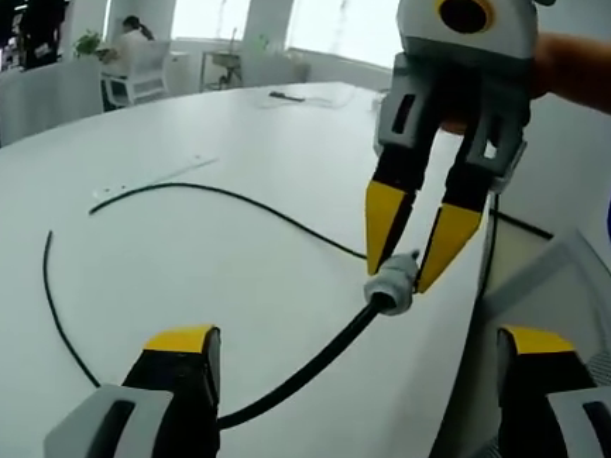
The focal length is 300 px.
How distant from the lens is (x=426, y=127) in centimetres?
15.0

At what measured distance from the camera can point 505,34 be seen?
93 mm

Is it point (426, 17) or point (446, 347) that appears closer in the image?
point (426, 17)

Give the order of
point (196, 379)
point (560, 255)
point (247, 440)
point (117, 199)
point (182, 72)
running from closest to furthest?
point (196, 379) < point (247, 440) < point (560, 255) < point (117, 199) < point (182, 72)

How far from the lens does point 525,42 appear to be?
0.091 meters

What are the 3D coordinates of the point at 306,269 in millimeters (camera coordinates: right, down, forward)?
(1, 55, 399)

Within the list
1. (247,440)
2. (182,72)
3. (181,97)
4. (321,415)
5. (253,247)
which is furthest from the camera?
(182,72)

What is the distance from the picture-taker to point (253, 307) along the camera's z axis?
13.16 inches

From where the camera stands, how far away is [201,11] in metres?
3.202

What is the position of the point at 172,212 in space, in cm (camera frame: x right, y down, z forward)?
(-22.1, -2.3, 46.0)

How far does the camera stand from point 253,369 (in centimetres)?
27.0

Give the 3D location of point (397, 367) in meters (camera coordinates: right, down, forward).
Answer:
(0.091, 0.149, 0.283)

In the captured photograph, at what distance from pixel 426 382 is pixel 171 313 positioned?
0.933 feet

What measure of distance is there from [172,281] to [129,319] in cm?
7.9

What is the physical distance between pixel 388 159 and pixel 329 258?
28.2 centimetres

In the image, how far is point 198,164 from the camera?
2.009 feet

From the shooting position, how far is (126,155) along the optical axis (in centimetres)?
60.1

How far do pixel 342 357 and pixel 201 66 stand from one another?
12.259 ft

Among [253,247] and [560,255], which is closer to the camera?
[560,255]

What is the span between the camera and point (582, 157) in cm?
146.4

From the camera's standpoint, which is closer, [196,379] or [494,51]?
[196,379]

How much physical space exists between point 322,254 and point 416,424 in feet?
0.868

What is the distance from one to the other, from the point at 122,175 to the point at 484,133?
2.045ft
